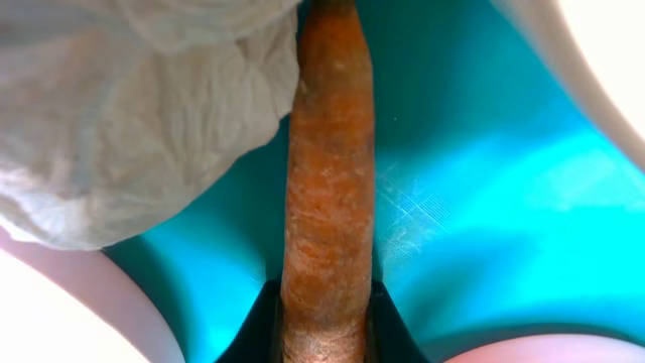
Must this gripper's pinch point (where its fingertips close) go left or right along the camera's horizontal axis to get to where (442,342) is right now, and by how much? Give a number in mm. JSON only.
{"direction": "right", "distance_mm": 39}

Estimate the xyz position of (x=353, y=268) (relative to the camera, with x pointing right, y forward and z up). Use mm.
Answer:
(6, 67, -18)

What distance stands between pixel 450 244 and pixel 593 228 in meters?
0.04

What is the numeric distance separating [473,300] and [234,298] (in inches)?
2.82

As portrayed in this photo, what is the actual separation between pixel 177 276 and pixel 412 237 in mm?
68

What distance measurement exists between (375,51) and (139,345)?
9.8 centimetres

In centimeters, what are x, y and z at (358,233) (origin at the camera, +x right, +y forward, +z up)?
(0.7, 6.3, -1.0)

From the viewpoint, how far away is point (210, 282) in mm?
97

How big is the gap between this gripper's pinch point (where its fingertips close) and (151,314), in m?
0.05

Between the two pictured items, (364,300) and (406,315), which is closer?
(364,300)

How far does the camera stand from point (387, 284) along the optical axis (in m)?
0.09

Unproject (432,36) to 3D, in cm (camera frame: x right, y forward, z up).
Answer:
(2.0, 6.1, 2.7)

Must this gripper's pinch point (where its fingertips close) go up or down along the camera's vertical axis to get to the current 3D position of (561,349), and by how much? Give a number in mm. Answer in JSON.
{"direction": "down", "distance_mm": 18}

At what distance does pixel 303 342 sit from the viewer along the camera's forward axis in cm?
7.6

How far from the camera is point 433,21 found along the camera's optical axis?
6.0cm

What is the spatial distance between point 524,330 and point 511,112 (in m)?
0.07

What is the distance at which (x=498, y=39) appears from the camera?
2.39 inches

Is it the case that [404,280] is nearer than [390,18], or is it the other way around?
[390,18]

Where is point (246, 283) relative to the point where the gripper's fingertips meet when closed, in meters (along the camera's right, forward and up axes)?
(-0.022, 0.001, 0.004)

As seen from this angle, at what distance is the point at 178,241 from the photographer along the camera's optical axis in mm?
89

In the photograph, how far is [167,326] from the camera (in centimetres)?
10.5

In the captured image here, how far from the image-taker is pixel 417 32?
6.1 centimetres

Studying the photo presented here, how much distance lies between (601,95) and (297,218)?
65mm

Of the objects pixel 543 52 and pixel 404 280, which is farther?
pixel 404 280

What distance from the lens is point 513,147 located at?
71mm
